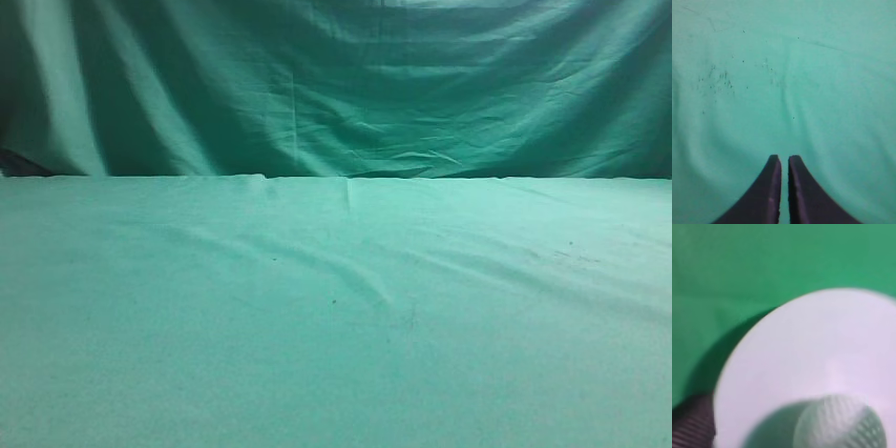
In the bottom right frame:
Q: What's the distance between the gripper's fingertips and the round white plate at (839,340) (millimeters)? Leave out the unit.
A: 62
